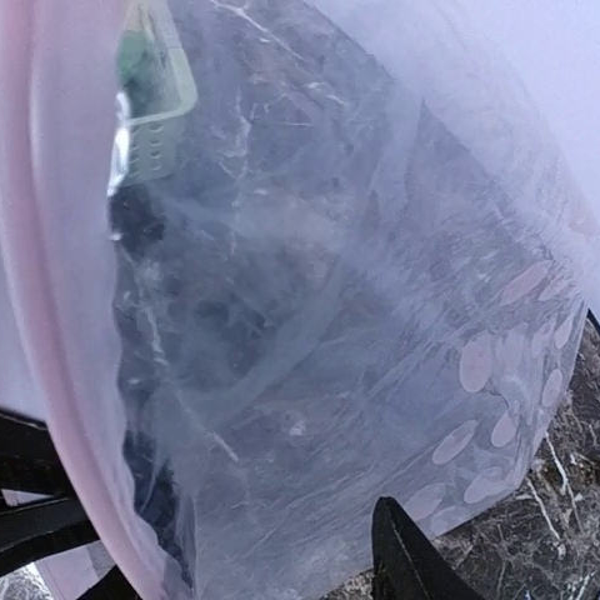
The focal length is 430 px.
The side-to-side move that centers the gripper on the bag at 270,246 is 10 mm left.
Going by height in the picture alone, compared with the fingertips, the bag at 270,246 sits higher.
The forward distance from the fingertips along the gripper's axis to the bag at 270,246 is 239 mm.
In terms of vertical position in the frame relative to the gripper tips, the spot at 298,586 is further down.
